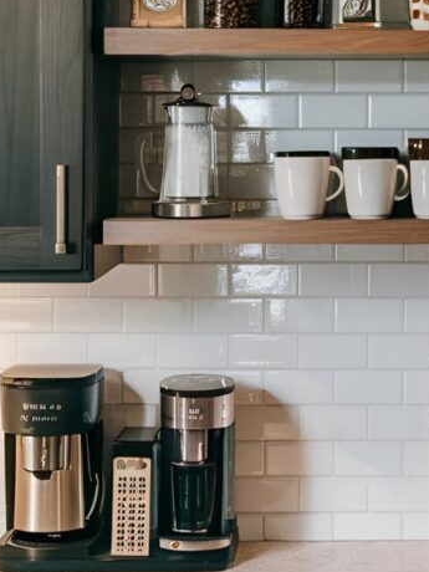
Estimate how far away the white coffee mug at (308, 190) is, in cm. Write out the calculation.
Endpoints: (273, 184), (343, 184)
Physical size: about 12.3 cm
Apparent size = 343 - 273 = 70 px
Focal length: about 1220 px
Depth = focal length * physical size / apparent size = 1220 * 12.3 / 70 = 214.4 cm
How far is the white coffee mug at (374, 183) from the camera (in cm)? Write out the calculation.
Endpoints: (373, 146), (373, 220)
Physical size: about 12.9 cm
Apparent size = 220 - 146 = 74 px
Depth = focal length * physical size / apparent size = 1220 * 12.9 / 74 = 212.7 cm
